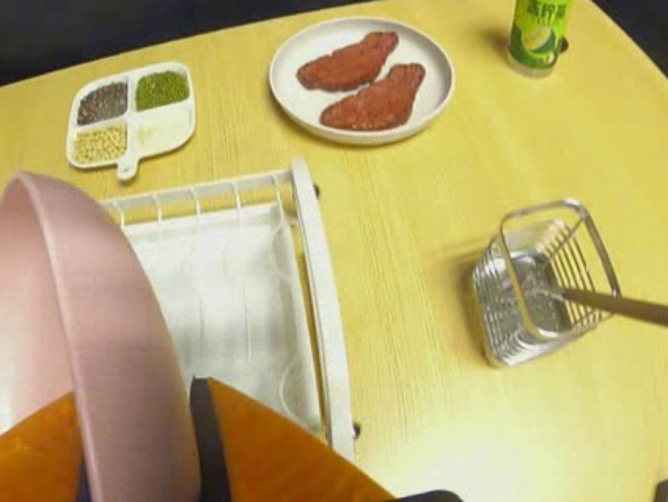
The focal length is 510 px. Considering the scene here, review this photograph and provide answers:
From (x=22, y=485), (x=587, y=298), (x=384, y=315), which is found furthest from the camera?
(x=384, y=315)

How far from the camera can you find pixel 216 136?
521 mm

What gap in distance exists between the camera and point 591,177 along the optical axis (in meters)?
0.480

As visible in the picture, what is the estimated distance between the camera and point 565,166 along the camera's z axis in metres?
0.489

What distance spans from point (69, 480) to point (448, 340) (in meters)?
0.355

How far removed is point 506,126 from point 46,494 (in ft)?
1.761

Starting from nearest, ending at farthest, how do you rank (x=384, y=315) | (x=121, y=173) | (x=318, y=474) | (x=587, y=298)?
(x=318, y=474), (x=587, y=298), (x=384, y=315), (x=121, y=173)

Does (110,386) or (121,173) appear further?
(121,173)

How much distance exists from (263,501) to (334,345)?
20.1 cm

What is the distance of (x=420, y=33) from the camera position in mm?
551

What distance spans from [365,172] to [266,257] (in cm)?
13.9

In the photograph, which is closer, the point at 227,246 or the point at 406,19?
the point at 227,246

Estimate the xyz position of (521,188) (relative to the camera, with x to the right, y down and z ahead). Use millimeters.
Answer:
(186, -61, 479)

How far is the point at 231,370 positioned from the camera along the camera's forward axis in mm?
383

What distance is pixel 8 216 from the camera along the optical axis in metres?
0.178

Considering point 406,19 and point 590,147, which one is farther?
point 406,19

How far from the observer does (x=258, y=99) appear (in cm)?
54.6

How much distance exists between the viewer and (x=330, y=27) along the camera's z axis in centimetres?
56.8

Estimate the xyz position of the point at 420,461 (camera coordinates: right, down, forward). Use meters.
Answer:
(0.078, 0.180, 0.359)

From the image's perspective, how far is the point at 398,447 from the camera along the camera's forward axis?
14.43 inches

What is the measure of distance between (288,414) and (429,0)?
0.608 m

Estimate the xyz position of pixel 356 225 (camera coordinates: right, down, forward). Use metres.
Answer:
(0.020, -0.025, 0.464)

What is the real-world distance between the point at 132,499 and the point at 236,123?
0.500 m
